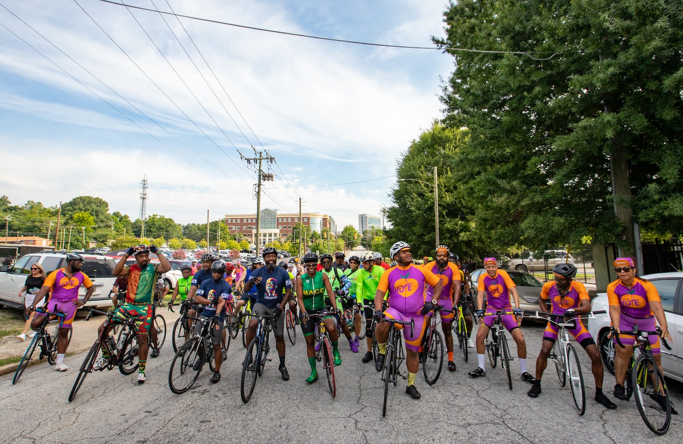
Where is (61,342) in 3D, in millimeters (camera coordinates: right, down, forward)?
(-4561, 1971, 5938)

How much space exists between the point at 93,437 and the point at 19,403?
188 centimetres

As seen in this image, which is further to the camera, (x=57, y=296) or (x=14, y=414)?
(x=57, y=296)

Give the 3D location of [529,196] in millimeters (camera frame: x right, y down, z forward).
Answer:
(5857, -781, 11352)

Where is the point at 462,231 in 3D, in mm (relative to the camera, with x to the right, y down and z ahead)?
(8192, 619, 24766)

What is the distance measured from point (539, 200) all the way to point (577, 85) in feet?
10.9

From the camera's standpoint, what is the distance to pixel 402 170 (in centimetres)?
2992

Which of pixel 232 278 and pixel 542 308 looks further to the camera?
pixel 232 278

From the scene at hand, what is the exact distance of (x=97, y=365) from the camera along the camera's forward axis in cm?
521

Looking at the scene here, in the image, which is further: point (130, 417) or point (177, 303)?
point (177, 303)

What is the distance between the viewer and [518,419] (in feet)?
13.7

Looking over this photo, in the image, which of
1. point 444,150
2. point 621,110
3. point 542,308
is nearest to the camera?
point 542,308

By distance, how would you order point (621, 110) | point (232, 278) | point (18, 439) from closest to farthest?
1. point (18, 439)
2. point (621, 110)
3. point (232, 278)

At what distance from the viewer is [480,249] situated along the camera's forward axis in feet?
84.2

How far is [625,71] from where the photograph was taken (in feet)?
28.8

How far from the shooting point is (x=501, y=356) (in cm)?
573

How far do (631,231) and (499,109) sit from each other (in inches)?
211

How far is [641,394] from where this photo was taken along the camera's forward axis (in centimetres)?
403

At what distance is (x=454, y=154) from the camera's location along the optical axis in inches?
980

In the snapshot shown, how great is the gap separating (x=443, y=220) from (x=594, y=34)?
17117mm

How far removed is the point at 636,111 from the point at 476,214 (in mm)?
7879

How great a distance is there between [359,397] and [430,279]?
185 cm

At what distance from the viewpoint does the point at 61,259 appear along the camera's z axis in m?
10.7
